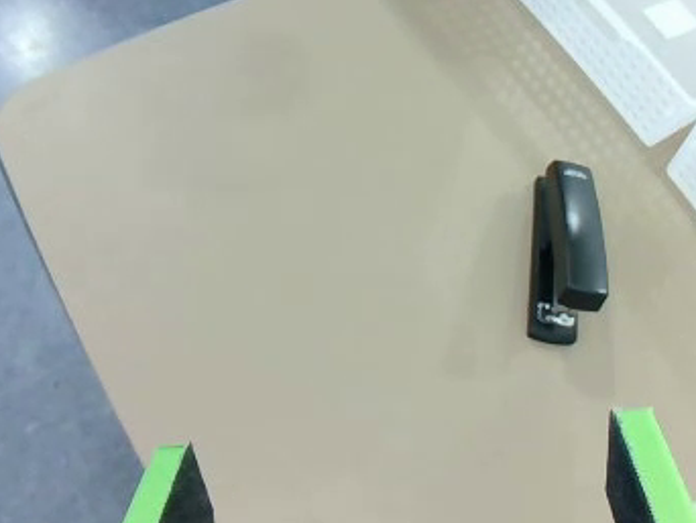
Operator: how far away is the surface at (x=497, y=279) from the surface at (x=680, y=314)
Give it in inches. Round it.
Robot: 5 in.
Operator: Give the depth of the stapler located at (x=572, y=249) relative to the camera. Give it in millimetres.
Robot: 428 mm.
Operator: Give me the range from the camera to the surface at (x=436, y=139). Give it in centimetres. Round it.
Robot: 51 cm.
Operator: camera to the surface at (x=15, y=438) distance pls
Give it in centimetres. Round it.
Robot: 122 cm.
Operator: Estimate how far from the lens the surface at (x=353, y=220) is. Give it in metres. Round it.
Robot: 0.48 m.
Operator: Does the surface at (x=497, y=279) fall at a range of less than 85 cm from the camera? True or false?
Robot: True.
